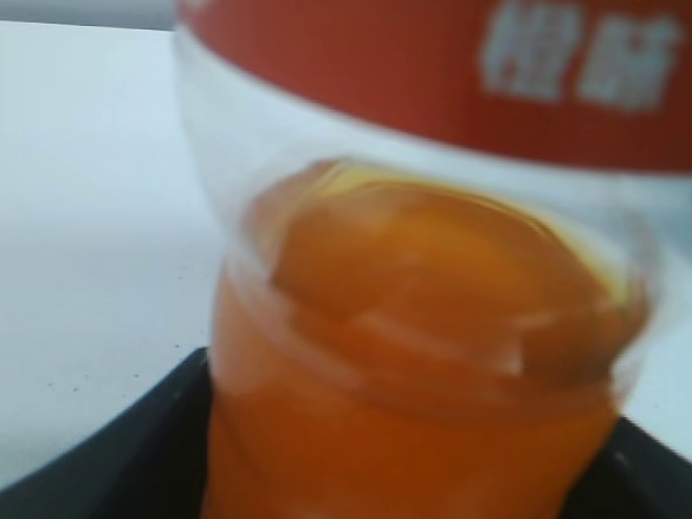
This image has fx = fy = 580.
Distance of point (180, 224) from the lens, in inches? Roughly 8.9in.
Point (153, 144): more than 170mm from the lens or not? yes
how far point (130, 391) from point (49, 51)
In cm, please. roughly 21.4cm
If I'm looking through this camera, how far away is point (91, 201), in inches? Roughly 9.2in from the viewpoint.
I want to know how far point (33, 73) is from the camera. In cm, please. I'd estimate 28.4cm.
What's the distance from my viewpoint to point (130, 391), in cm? Around 17.0cm.
